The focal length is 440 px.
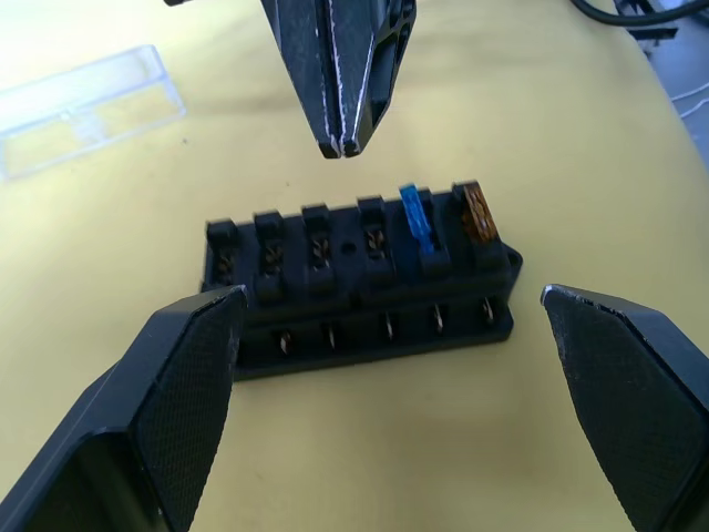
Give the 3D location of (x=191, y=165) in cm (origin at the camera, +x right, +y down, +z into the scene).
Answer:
(-7.5, -4.6, 20.4)

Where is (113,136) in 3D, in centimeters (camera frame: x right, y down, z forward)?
(-12.2, -6.5, 22.3)

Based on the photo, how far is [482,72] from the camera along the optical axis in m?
0.221

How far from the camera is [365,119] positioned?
87 millimetres

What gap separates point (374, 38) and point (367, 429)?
102 millimetres

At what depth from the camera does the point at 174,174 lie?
20.2cm

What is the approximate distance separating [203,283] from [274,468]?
0.188ft

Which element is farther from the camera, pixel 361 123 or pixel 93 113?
pixel 93 113

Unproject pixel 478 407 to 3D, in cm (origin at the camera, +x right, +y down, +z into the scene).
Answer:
(3.7, 4.2, 12.7)

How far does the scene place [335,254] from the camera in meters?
0.132

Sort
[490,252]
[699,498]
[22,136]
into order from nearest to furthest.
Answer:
1. [699,498]
2. [490,252]
3. [22,136]

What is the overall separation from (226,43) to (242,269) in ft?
0.632

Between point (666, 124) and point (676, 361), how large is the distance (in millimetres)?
169

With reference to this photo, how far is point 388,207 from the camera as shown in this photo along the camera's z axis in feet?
0.454

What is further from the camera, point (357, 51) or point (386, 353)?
point (386, 353)

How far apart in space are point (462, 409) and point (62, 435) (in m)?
0.102

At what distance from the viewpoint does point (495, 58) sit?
0.228 m

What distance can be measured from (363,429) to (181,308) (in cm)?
7.2

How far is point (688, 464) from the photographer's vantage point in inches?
2.32

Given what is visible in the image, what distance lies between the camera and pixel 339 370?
0.141m

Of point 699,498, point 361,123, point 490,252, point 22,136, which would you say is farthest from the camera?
point 22,136

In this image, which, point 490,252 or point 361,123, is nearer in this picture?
point 361,123

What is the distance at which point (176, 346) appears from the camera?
68 millimetres
